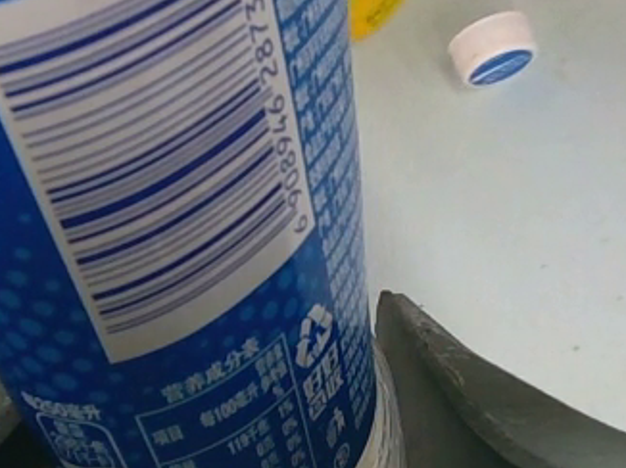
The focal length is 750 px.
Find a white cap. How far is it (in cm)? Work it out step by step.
Location: (496, 45)
Edge pixels: (453, 64), (532, 33)
Size in the image = √((532 − 453)² + (64 − 33)²) = 85 px
True size ≈ 3.0 cm
Distance from the camera = focal length × true size / size in the image = 750 × 3.0 / 85 = 26.5 cm
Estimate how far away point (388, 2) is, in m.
0.317
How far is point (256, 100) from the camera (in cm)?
6.9
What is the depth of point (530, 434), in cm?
8.0
